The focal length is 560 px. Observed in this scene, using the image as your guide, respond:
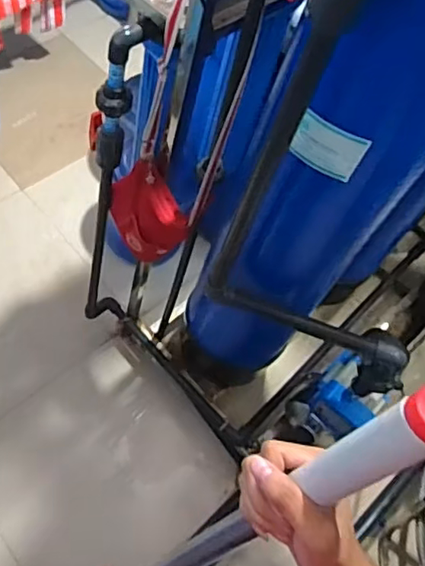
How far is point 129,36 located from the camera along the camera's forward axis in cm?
78.7

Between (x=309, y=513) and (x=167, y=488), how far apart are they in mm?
1122

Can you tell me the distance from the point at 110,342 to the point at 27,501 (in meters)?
0.442

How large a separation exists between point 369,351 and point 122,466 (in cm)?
73.6

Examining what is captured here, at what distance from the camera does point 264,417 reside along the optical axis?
58.21 inches

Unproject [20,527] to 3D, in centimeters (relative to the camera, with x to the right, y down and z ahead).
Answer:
(-45.3, 55.2, 131.6)

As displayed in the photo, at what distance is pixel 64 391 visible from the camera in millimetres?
1475

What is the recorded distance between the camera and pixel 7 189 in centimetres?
172.8

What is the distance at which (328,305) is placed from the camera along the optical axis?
1695 mm

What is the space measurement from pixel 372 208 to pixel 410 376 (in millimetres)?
1307

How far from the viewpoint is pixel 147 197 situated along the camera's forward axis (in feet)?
3.262

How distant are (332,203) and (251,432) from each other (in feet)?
2.323

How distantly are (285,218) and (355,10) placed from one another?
43.6 cm

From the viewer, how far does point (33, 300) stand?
158.7cm

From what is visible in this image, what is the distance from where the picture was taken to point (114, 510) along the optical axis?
145.3 centimetres

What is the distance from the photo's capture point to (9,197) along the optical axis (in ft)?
5.616

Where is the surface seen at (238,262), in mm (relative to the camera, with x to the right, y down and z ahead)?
(39, -46, 1042)

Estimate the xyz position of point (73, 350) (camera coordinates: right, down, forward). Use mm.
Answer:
(-391, 176, 1530)
